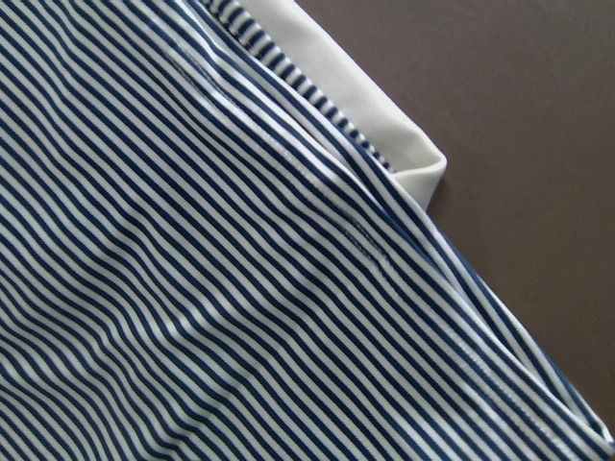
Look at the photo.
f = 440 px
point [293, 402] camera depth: 20.3 cm
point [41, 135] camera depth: 21.5 cm
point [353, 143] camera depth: 19.6 cm
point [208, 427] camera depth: 20.9 cm
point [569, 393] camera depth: 19.1 cm
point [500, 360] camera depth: 19.3 cm
